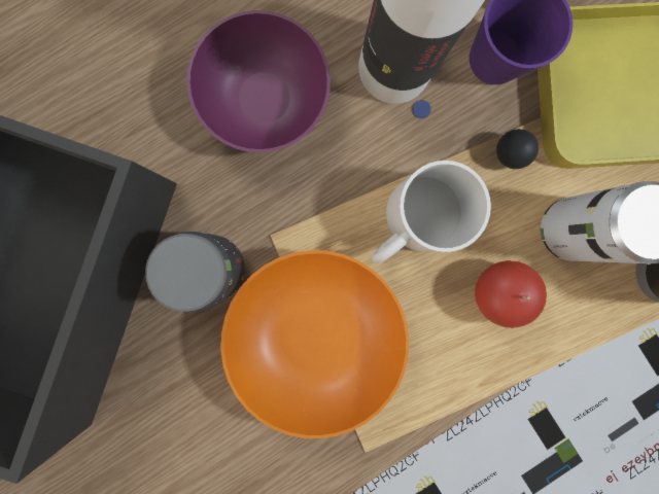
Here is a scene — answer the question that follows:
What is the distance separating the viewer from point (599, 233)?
1.265 feet

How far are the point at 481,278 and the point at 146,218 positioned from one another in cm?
32.1

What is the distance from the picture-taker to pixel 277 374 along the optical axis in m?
0.47

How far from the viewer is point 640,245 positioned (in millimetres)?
368

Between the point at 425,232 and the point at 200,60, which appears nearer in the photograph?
the point at 200,60

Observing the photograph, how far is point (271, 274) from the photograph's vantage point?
1.467 ft

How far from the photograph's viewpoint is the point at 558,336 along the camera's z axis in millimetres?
489

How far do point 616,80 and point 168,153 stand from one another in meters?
0.47

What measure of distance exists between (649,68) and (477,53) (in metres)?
0.20

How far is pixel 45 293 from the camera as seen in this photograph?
0.47 m

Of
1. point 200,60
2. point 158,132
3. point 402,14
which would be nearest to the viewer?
point 402,14

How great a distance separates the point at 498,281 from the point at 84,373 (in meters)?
0.38

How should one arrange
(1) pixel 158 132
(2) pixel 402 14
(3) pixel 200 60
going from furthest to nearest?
(1) pixel 158 132 → (3) pixel 200 60 → (2) pixel 402 14

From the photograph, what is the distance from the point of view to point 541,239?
48.9cm

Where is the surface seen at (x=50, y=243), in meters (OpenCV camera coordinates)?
(-0.281, -0.004, 0.471)

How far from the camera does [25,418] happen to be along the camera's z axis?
429mm

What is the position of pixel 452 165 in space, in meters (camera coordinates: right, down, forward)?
(0.108, -0.072, 0.410)

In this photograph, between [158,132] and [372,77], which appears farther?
[158,132]

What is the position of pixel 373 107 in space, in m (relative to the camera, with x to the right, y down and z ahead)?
(0.046, -0.145, 0.487)

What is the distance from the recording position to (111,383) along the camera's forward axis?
47.5cm

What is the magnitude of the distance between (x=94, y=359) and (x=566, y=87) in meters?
0.54

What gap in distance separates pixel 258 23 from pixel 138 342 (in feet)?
1.10

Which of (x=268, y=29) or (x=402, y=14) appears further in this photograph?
(x=268, y=29)
